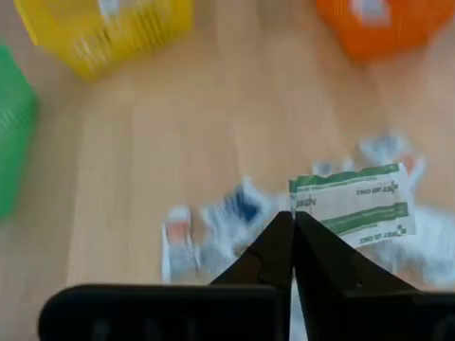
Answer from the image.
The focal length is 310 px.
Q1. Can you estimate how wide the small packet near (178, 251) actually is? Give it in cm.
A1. 2.4

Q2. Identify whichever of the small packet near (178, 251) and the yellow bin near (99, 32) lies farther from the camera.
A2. yellow bin

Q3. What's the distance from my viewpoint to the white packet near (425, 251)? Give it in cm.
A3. 22.3

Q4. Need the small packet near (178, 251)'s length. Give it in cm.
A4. 5.4

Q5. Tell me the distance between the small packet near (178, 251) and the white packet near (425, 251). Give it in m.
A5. 0.182

